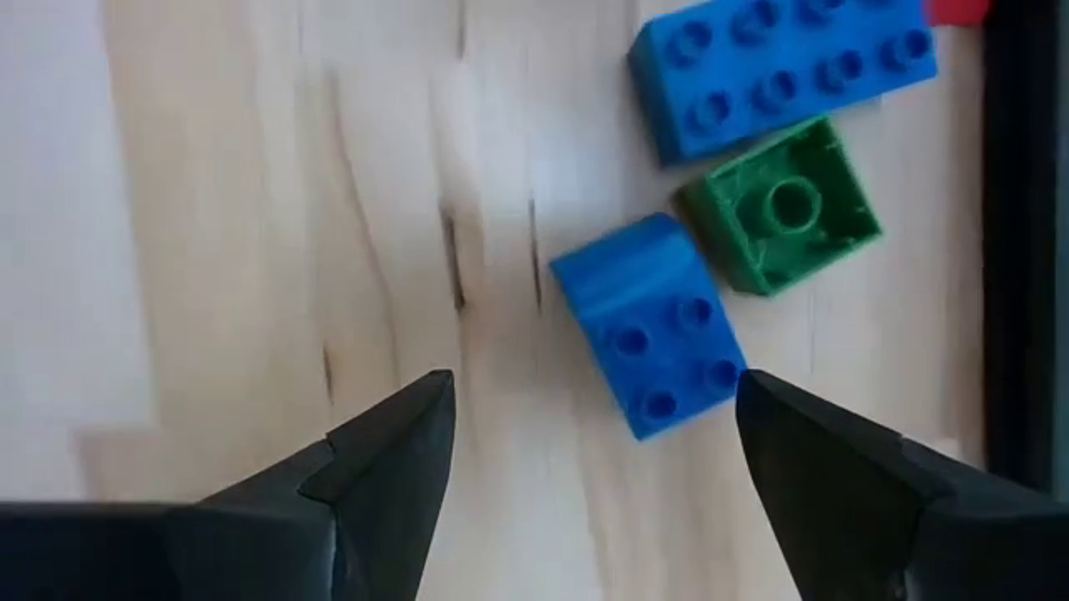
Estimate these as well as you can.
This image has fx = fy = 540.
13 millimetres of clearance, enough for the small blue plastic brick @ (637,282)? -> no
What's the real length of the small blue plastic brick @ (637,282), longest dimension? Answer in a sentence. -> The maximum extent of the small blue plastic brick @ (637,282) is roughly 46 millimetres.
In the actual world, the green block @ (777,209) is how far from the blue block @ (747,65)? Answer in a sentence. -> The distance of the green block @ (777,209) from the blue block @ (747,65) is about 33 millimetres.
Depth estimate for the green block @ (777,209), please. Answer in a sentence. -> The distance from the camera to the green block @ (777,209) is 126 millimetres.
